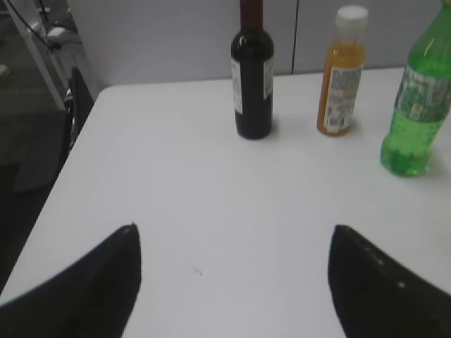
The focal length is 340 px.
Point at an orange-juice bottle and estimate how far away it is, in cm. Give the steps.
Location: (347, 54)
Opposite edges: (325, 66), (360, 74)
Size in pixels = √((360 − 325)² + (74 − 66)²) = 36 px
Physical size ≈ 4.6 cm
Distance from the camera = focal length × physical size ÷ size in pixels = 340 × 4.6 ÷ 36 = 43.4 cm
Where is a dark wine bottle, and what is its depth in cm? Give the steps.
Location: (252, 46)
Opposite edges: (232, 69), (273, 69)
Size in pixels = 273 − 232 = 41 px
Physical size ≈ 5.6 cm
Distance from the camera = focal length × physical size ÷ size in pixels = 340 × 5.6 ÷ 41 = 46.4 cm
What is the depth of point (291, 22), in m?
0.603
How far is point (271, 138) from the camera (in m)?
0.540
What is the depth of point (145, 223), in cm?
44.2
